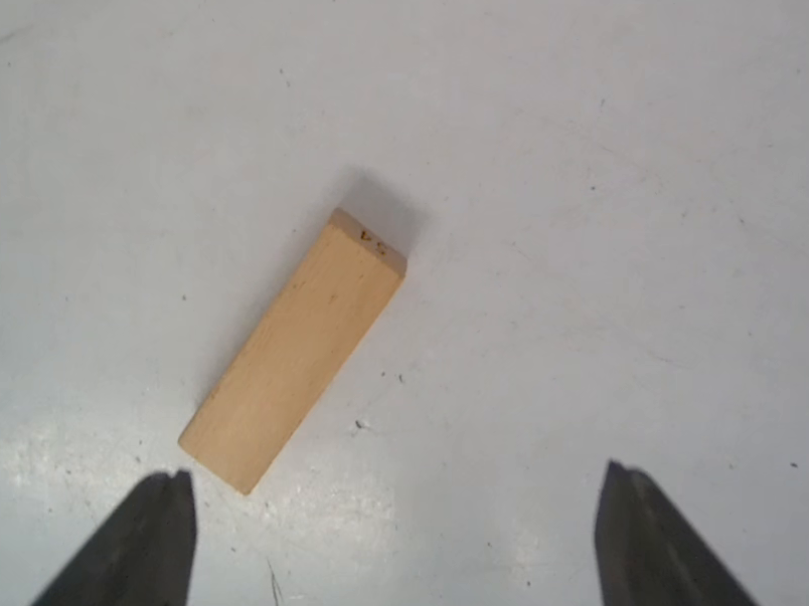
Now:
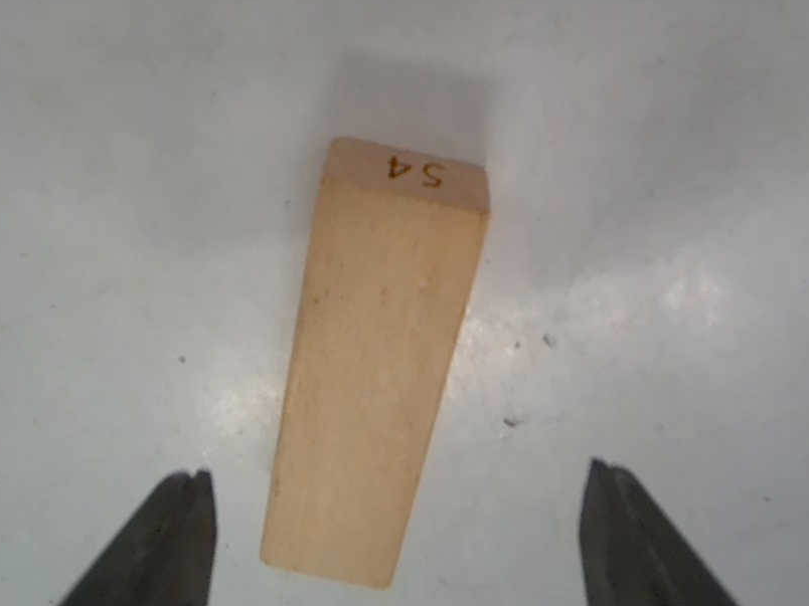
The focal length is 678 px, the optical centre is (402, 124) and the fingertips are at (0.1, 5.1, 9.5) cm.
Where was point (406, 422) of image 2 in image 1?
[309, 380]
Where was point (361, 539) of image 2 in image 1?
[247, 452]
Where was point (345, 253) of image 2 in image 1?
[322, 265]
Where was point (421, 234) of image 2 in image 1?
[365, 273]
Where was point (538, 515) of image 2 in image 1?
[352, 496]
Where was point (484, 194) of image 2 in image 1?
[403, 271]
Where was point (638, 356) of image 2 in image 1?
[447, 410]
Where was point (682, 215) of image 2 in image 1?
[497, 334]
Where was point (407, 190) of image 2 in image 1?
[368, 247]
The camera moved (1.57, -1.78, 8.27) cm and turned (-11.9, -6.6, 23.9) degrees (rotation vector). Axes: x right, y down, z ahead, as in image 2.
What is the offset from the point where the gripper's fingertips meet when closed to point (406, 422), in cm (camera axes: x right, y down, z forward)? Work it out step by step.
In image 1: (309, 380)
Lens distortion: small
Corrected for the turn = (309, 380) rotated by (11.9, 6.6, -23.9) degrees = (466, 231)
Parallax in y = 231 - 422 = -191 px
Pixels from centre = 231 - 124 = 107 px
Depth = (focal length · move down - pixels from centre · move ahead) / parallax = (678 · (-1.78) - 107 · 8.27) / (-191) = (-1206.84 - 884.89) / (-191) = -2091.73 / (-191) = 11.0 cm
Right of the camera ≈ 0.1 cm
Down from the camera ≈ 4.5 cm
From the fingertips = (right, down, depth) - fingertips = (0.1, 4.5, 11.0) - (0.1, 5.1, 9.5) = (0.0, -0.6, 1.5) cm
Between the fingers? no
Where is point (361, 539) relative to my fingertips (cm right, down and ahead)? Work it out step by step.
In image 1: (247, 452)
Lens distortion: small
Corrected for the turn = (247, 452) rotated by (11.9, 6.6, -23.9) degrees = (440, 309)
Parallax in y = 309 - 539 = -230 px
Pixels from centre = 309 - 124 = 185 px
Depth = (focal length · move down - pixels from centre · move ahead) / parallax = (678 · (-1.78) - 185 · 8.27) / (-230) = (-1206.84 - 1529.95) / (-230) = -2736.79 / (-230) = 11.9 cm
Right of the camera ≈ -0.7 cm
Down from the camera ≈ 6.8 cm
From the fingertips = (right, down, depth) - fingertips = (-0.7, 6.8, 11.9) - (0.1, 5.1, 9.5) = (-0.8, 1.7, 2.4) cm
Between the fingers? no
